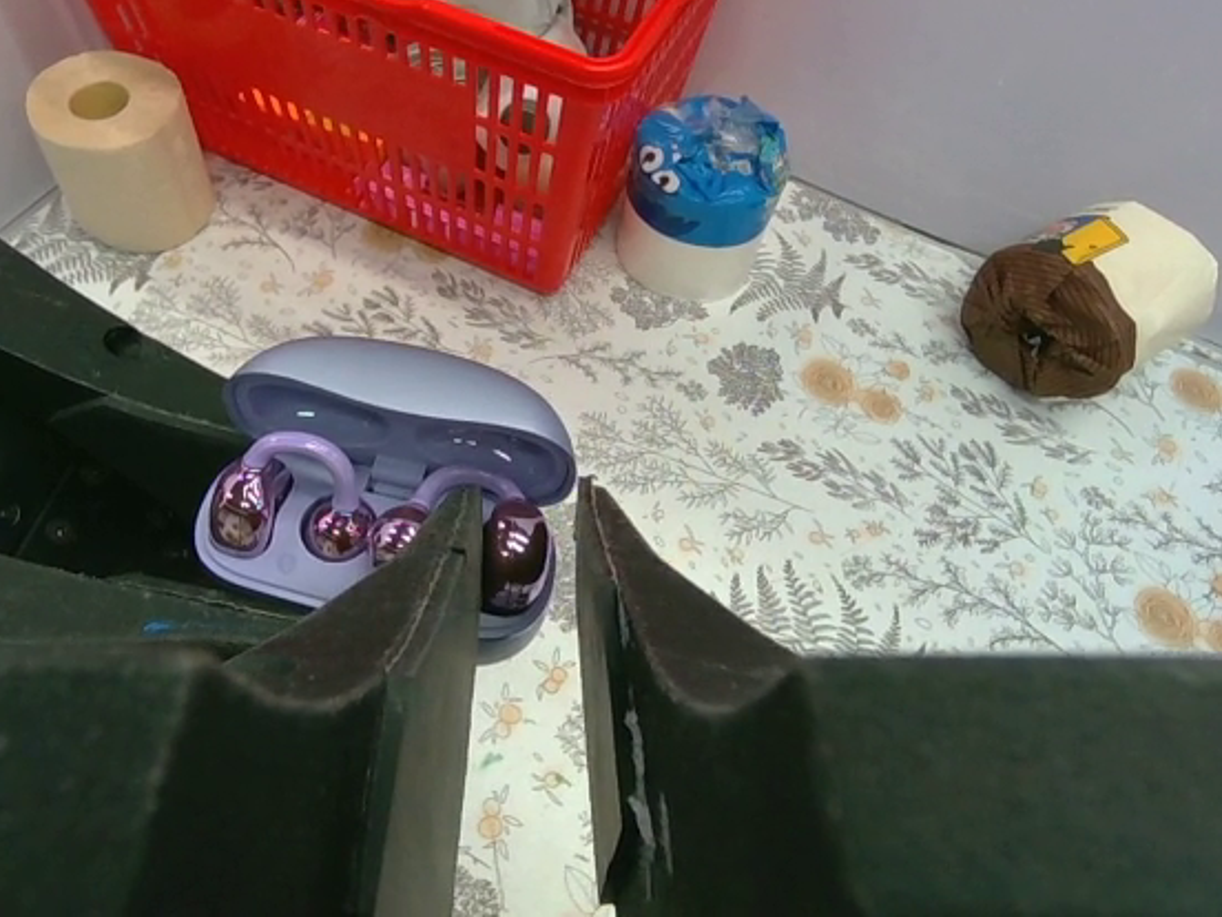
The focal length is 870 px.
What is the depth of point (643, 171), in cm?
60.7
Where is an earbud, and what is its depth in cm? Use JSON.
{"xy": [514, 534], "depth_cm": 15.1}
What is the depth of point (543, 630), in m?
0.533
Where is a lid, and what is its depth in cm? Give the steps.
Position in the image: (410, 408)
Endpoints: (234, 373), (571, 457)
Size in pixels = √((571 - 234)² + (457 - 373)²) = 347 px
True size ≈ 5.8 cm
Depth = focal length · true size / size in pixels = 870 · 5.8 / 347 = 14.5 cm
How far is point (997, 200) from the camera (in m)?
0.702
